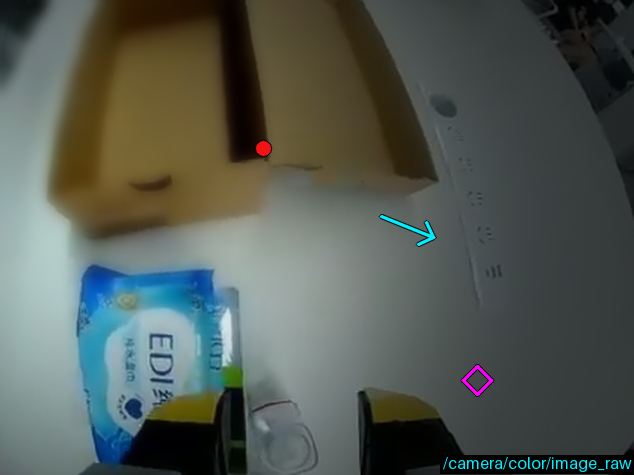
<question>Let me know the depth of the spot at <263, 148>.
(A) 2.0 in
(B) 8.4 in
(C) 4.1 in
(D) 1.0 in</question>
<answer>B</answer>
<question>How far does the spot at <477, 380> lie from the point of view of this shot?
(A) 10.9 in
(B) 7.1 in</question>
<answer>A</answer>
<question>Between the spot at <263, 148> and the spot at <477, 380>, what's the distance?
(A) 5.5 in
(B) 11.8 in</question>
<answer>B</answer>
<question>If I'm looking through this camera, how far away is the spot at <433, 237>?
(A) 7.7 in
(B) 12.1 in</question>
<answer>B</answer>
